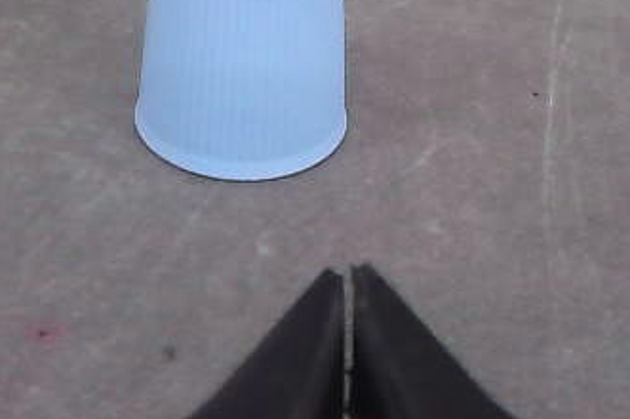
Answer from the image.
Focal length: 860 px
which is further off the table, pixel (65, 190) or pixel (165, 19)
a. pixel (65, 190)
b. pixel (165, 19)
b. pixel (165, 19)

